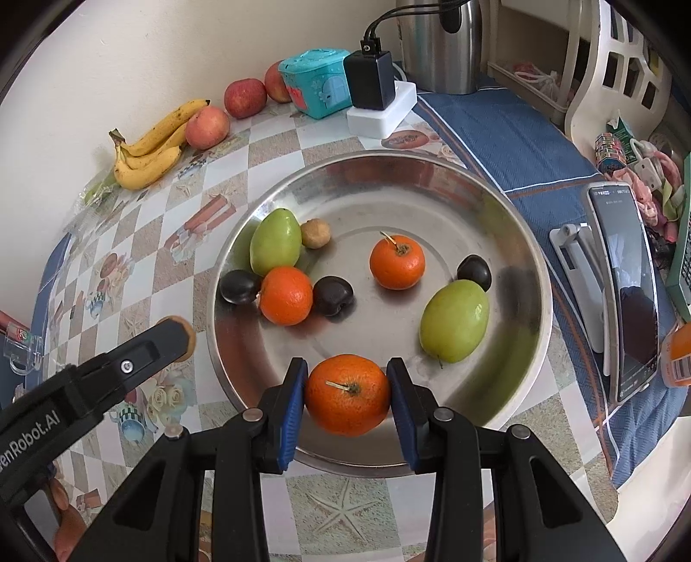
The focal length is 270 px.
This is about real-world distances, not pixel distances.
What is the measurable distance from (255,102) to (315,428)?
0.441 m

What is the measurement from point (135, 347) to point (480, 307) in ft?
0.556

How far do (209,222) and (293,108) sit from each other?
229 millimetres

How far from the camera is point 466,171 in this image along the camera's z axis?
0.569 ft

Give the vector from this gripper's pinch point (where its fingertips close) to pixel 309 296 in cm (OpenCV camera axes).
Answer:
(-2.3, -3.7, 3.8)

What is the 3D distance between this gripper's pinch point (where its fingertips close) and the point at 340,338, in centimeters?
5.1

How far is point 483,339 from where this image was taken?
0.513ft

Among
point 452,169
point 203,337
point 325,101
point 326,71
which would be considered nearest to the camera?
point 452,169

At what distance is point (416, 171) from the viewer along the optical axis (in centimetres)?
19.5

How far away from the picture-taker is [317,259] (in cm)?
20.6

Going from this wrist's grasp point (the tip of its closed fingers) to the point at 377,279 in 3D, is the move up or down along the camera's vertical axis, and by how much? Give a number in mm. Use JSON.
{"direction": "up", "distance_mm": 49}

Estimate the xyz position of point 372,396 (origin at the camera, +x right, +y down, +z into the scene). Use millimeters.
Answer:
(11, 39, 99)

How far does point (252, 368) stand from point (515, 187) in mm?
275

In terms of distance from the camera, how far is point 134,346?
0.081m

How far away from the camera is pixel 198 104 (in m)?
0.302

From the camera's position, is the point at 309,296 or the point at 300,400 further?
the point at 309,296

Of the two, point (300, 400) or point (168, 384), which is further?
point (168, 384)

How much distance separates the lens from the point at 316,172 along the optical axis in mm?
205

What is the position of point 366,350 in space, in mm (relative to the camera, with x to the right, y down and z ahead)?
(15, 35, 173)

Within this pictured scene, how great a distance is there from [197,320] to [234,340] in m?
0.065

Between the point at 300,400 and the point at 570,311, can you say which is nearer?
the point at 300,400

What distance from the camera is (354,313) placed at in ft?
0.604

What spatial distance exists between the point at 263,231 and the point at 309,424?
13.2 centimetres

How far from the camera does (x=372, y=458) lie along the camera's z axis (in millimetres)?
121

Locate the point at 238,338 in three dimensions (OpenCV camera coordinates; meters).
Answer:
(-0.075, 0.029, 0.177)

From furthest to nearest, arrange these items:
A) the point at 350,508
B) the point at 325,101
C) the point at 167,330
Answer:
the point at 325,101
the point at 350,508
the point at 167,330

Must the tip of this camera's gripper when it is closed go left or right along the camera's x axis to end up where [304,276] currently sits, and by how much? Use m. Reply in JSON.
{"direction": "left", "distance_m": 0.027}
